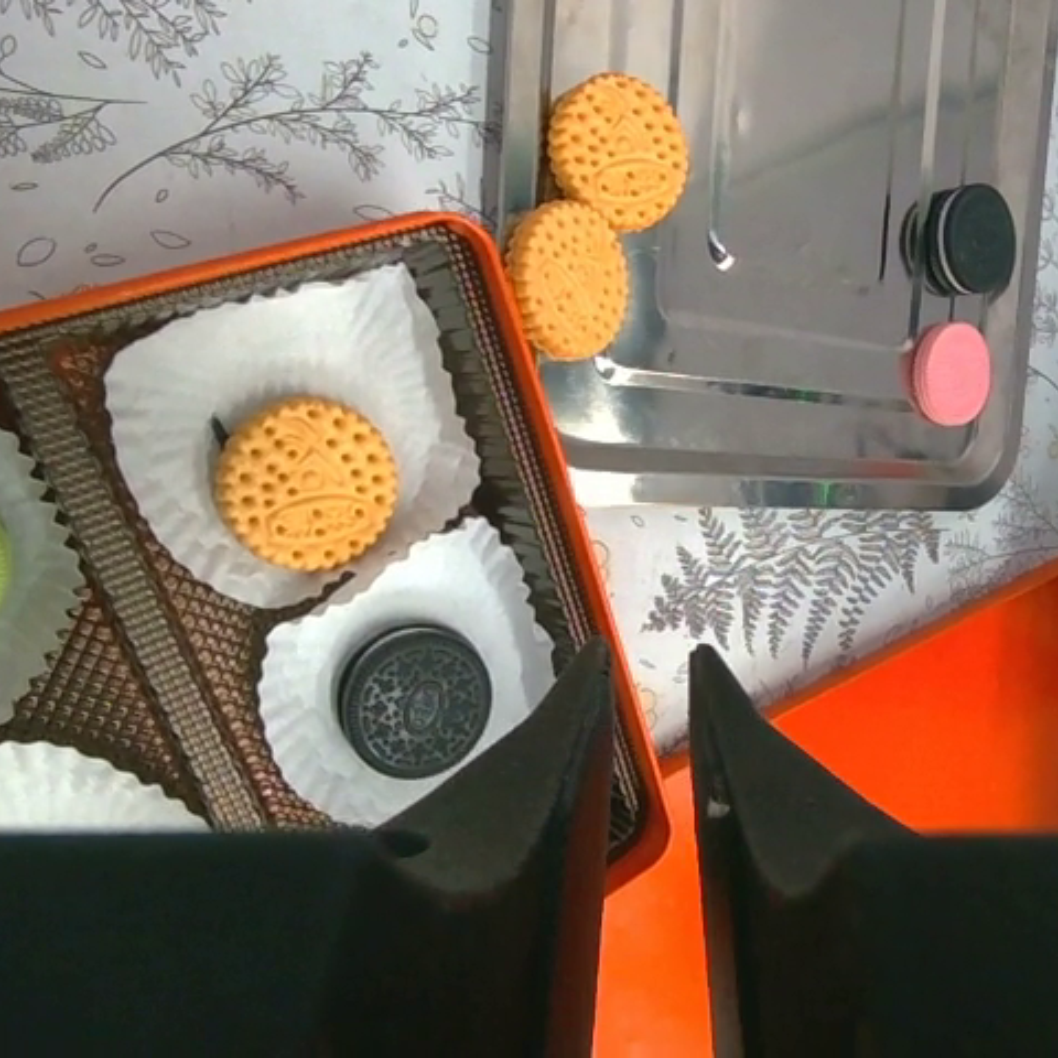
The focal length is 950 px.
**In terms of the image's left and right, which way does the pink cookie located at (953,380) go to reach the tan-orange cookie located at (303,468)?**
left

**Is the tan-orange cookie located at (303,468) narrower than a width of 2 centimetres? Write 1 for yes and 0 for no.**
0

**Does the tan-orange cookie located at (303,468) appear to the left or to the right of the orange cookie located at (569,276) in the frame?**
left

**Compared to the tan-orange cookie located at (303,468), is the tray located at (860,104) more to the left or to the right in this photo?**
right

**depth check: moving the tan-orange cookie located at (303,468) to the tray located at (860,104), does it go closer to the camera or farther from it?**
farther

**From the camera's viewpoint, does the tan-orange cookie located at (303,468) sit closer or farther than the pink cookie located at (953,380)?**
closer

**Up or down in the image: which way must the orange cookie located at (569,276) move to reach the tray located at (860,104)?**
up

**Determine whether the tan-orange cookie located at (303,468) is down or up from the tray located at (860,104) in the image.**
down

